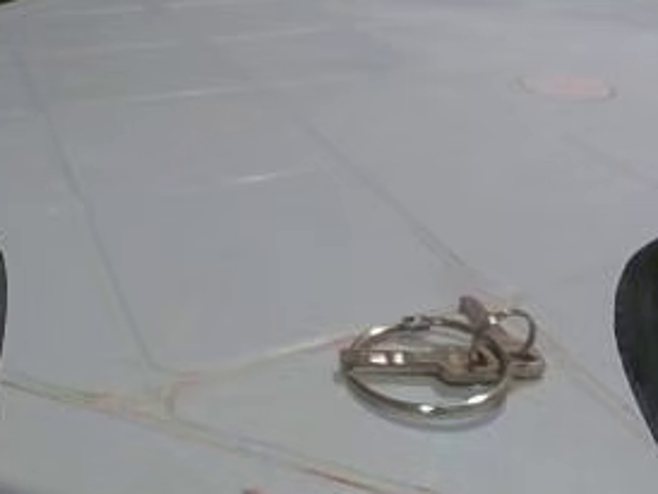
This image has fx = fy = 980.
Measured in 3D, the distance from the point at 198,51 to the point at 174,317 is 306 mm.
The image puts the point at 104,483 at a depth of 194 mm.
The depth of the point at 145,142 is 384 mm.
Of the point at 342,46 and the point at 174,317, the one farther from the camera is the point at 342,46.
